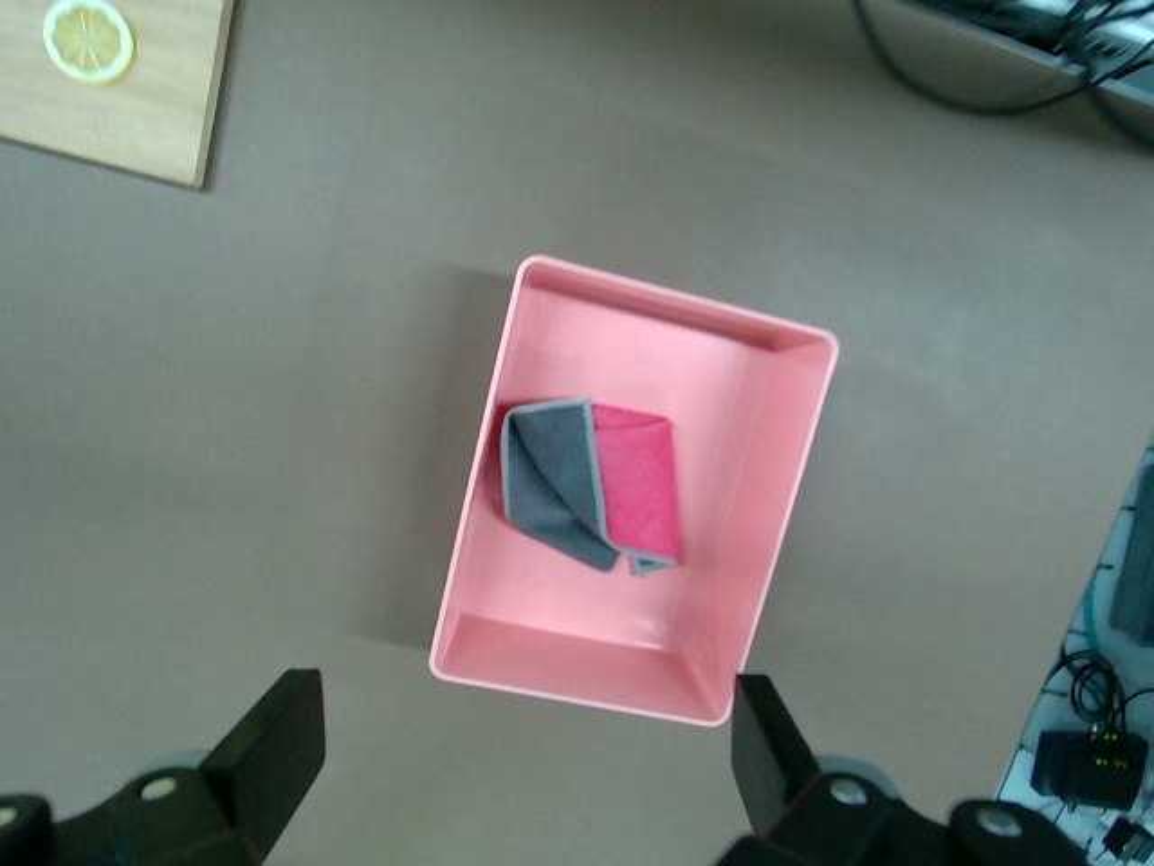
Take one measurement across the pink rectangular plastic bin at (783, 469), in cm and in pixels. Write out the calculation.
Actual size ≈ 25.7 cm
Opposite edges: (475, 463), (781, 540)
Apparent size = sqrt((781 - 475)^2 + (540 - 463)^2) = 316 px
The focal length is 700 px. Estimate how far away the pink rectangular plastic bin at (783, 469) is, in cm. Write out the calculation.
Depth = focal length * actual size / apparent size = 700 * 25.7 / 316 = 56.9 cm
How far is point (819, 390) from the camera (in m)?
0.528
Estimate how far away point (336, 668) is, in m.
0.618
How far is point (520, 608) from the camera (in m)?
0.628
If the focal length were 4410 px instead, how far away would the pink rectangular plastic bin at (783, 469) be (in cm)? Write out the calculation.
Depth = focal length * actual size / apparent size = 4410 * 25.7 / 316 = 358.7 cm
